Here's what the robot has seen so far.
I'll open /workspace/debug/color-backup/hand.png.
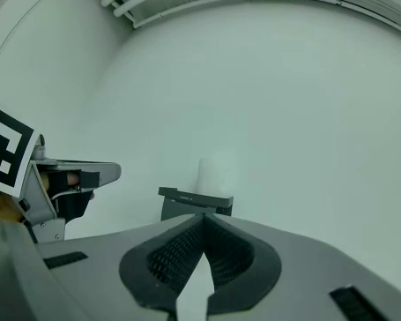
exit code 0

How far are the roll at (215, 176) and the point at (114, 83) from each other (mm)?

roughly 902 mm

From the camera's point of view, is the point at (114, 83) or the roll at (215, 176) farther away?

the point at (114, 83)

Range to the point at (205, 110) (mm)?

roughly 430 mm

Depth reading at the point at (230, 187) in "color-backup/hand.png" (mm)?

roughly 343 mm

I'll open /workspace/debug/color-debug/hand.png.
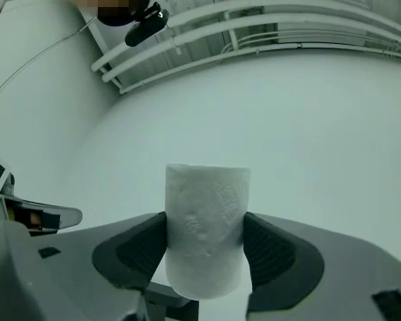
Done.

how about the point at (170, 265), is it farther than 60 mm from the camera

yes

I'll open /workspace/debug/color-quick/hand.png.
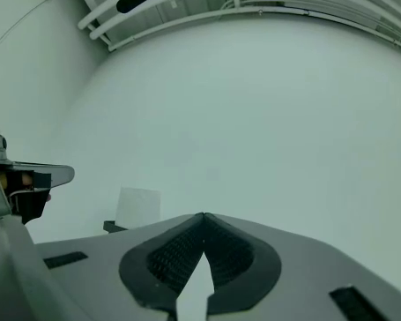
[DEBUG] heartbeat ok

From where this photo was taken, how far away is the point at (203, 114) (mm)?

roughly 403 mm

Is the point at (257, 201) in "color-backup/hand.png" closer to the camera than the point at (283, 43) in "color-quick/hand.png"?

yes

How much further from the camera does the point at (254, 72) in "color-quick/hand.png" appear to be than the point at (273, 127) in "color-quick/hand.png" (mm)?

roughly 91 mm

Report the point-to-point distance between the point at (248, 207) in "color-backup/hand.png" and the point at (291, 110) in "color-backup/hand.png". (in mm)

roughly 309 mm

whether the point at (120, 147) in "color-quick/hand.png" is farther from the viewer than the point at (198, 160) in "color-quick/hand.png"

yes

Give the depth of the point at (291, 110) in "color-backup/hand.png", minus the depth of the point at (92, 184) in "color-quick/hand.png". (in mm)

-90 mm

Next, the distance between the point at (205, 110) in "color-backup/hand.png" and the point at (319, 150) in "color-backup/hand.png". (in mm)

roughly 370 mm

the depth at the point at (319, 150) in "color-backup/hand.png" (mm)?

roughly 284 mm

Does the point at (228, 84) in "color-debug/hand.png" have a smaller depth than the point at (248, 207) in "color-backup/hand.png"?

no

